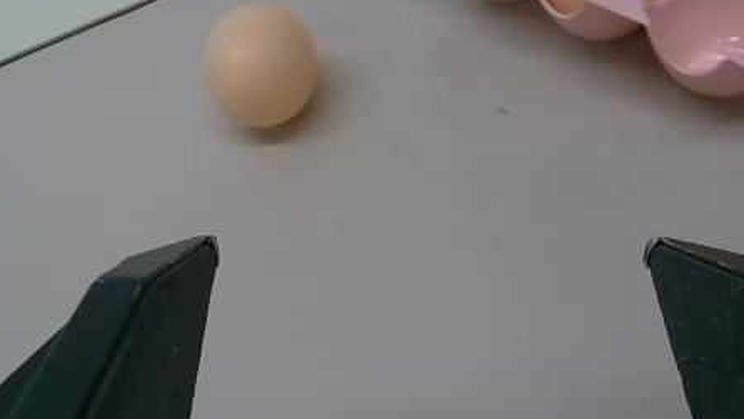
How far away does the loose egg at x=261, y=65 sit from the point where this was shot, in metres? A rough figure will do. 0.21 m
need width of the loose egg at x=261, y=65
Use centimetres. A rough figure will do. 4 cm
